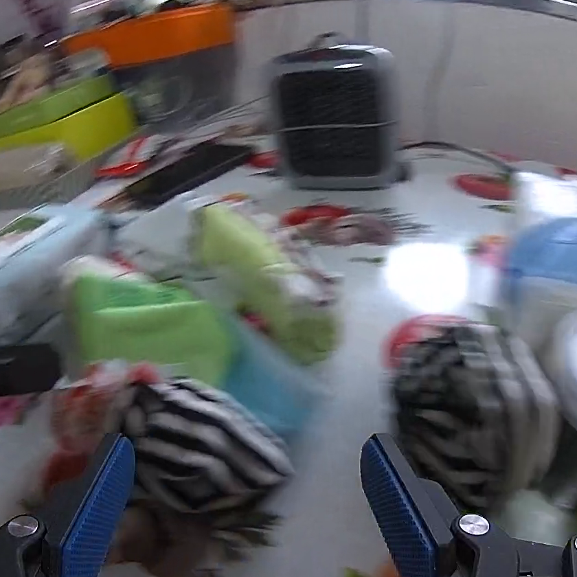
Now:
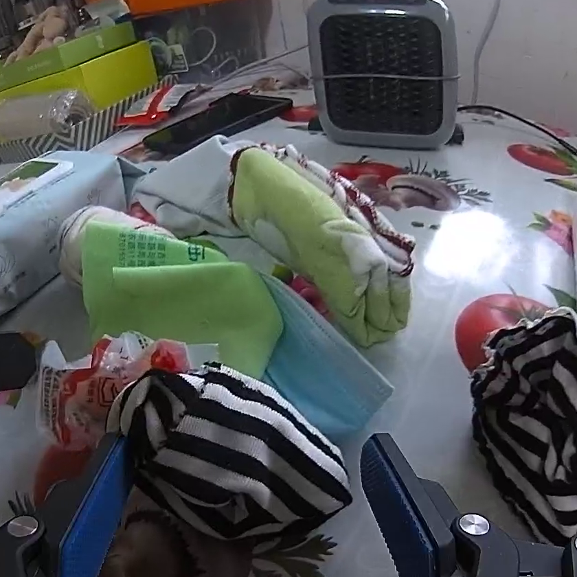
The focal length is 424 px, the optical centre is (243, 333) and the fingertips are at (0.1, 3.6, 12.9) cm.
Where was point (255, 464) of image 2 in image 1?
[212, 448]
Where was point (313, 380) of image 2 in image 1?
[263, 390]
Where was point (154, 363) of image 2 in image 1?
[137, 378]
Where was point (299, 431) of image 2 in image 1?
[247, 423]
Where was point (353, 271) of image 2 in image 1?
[286, 304]
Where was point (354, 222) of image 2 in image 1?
[287, 266]
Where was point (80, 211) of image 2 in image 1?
[71, 260]
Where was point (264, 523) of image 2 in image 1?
[222, 497]
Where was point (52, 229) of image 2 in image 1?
[48, 276]
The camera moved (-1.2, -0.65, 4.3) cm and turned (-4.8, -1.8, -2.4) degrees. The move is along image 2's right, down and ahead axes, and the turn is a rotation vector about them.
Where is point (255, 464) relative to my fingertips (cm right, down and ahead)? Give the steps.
In image 1: (212, 448)
Lens distortion: small
Without the rotation = (212, 448) rotated by (4.8, 1.8, 2.4) degrees = (222, 409)
Disparity in y = 409 - 464 = -55 px
Pixels from centre = 409 - 333 = 76 px
Depth = (focal length * move down - pixels from centre * move ahead) / disparity = (424 * (-0.65) - 76 * 4.3) / (-55) = (-275.6 - 326.8) / (-55) = -602.4 / (-55) = 11.0 cm
Right of the camera = (x - centre x) * depth / focal length = (255 - 243) * 11.0 / 424 = 0.3 cm
Down from the camera = (y - centre y) * depth / focal length = (464 - 333) * 11.0 / 424 = 3.4 cm
From the fingertips = (right, down, depth) - fingertips = (0.3, 3.4, 11.0) - (0.1, 3.6, 12.9) = (0.2, -0.2, -1.9) cm
Between the fingers? yes
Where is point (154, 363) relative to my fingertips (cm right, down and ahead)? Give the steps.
In image 1: (137, 378)
Lens distortion: small
Without the rotation = (137, 378) rotated by (4.8, 1.8, 2.4) degrees = (151, 338)
Disparity in y = 338 - 363 = -25 px
Pixels from centre = 338 - 333 = 5 px
Depth = (focal length * move down - pixels from centre * move ahead) / disparity = (424 * (-0.65) - 5 * 4.3) / (-25) = (-275.6 - 21.5) / (-25) = -297.1 / (-25) = 11.9 cm
Right of the camera = (x - centre x) * depth / focal length = (154 - 243) * 11.9 / 424 = -2.5 cm
Down from the camera = (y - centre y) * depth / focal length = (363 - 333) * 11.9 / 424 = 0.8 cm
From the fingertips = (right, down, depth) - fingertips = (-2.5, 0.8, 11.9) - (0.1, 3.6, 12.9) = (-2.6, -2.8, -1.0) cm
Between the fingers? no
